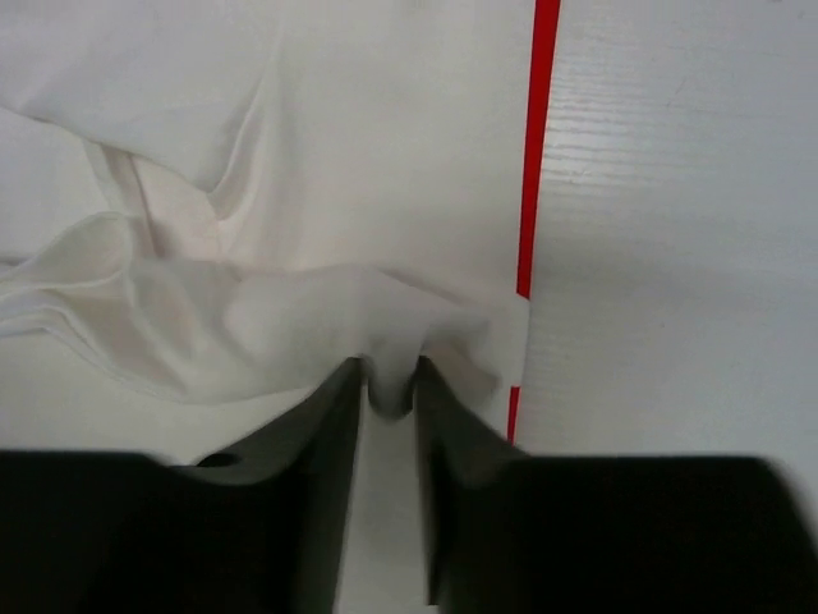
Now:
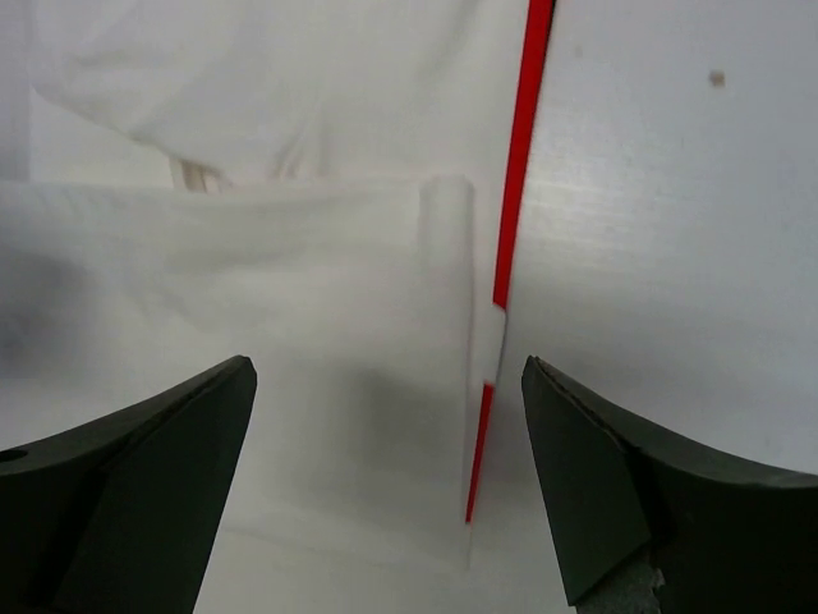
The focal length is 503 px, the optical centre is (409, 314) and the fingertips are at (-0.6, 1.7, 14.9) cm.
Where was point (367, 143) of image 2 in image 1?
[341, 99]
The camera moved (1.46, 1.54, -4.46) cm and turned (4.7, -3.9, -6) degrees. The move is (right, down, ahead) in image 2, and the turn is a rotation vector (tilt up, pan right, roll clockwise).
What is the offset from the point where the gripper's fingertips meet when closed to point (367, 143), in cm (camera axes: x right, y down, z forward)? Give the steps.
In image 1: (341, 99)
Lens distortion: small
Corrected for the turn = (341, 99) rotated by (-4.7, 3.9, 6) degrees = (397, 143)
Disparity in x = 397 − 367 = 30 px
Pixels from centre = 397 − 409 = -12 px
Depth = (focal length × move right − pixels from centre × move ahead) ÷ disparity = (503 × 1.46 − (-12) × (-4.46)) ÷ 30 = (734.38 − 53.52) ÷ 30 = 680.86 ÷ 30 = 22.7 cm
Right of the camera = (x − centre x) × depth ÷ focal length = (367 − 409) × 22.7 ÷ 503 = -1.9 cm
Down from the camera = (y − centre y) × depth ÷ focal length = (143 − 314) × 22.7 ÷ 503 = -7.7 cm
Offset = (right, down, depth) − fingertips = (-1.9, -7.7, 22.7) − (-0.6, 1.7, 14.9) = (-1.3, -9.4, 7.8) cm
Is that point where the fingertips would close? no
